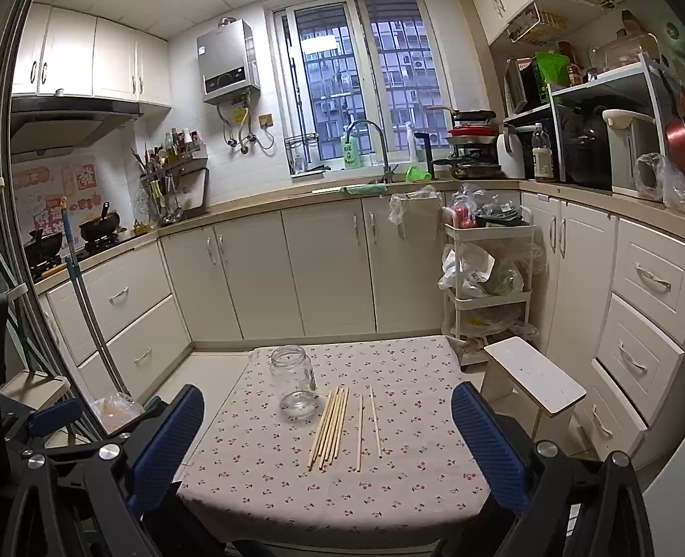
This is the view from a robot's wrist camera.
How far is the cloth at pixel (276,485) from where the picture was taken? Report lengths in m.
0.389
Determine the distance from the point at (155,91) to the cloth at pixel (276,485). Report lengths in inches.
90.2
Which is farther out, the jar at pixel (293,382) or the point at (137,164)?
point at (137,164)
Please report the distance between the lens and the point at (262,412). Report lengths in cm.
57.1
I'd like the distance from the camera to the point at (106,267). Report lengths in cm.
107.2
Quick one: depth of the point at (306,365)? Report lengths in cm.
56.2
